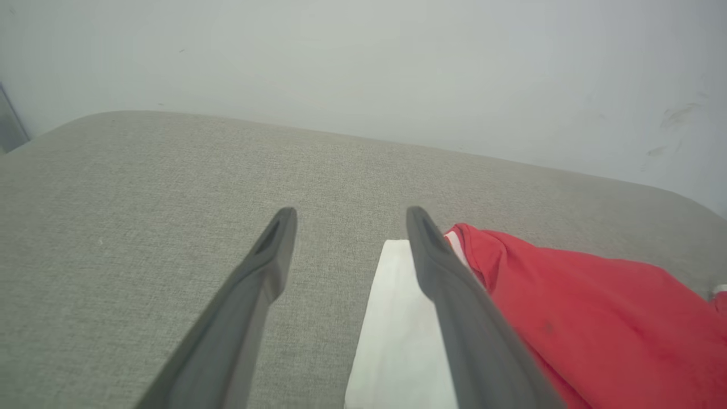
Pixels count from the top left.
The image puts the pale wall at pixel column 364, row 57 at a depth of twenty inches.
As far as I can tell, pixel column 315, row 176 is twelve inches from the camera.
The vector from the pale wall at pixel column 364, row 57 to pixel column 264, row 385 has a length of twenty inches.
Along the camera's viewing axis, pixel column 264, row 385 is six inches out.
